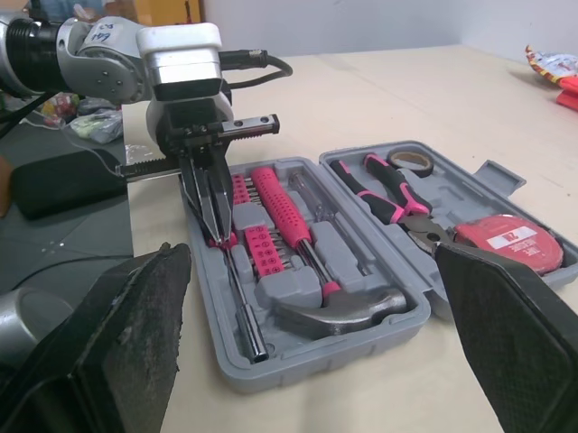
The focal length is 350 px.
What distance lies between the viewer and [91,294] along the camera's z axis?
6.5cm

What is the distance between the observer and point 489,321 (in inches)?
2.91

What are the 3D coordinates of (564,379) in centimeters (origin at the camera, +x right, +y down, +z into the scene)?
(4.4, 2.6, 5.6)

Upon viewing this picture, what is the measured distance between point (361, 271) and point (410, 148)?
18.6cm

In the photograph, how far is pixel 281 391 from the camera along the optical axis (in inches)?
6.92

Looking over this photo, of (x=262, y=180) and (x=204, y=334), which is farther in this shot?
(x=262, y=180)

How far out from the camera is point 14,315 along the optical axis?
0.328 meters

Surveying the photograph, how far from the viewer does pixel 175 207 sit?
293 millimetres

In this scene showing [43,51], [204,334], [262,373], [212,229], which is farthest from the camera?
[43,51]

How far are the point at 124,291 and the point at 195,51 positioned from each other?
175mm

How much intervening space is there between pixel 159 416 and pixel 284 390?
11.6 cm

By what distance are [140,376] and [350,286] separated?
168mm

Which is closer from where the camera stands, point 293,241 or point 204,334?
point 204,334

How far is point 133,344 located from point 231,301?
0.150 m

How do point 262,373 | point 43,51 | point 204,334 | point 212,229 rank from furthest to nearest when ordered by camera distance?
point 43,51, point 212,229, point 204,334, point 262,373

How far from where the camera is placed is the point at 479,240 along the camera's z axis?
24.3 centimetres

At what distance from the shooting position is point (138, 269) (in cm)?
7.3

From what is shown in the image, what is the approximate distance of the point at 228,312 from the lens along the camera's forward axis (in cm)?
20.2

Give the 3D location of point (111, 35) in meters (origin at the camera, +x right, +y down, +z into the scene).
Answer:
(-0.138, -0.141, 0.274)

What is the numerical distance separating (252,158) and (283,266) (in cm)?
16.6

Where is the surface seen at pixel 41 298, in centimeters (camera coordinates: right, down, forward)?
(-26.2, 8.6, 37.5)

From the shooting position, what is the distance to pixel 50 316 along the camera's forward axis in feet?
1.191
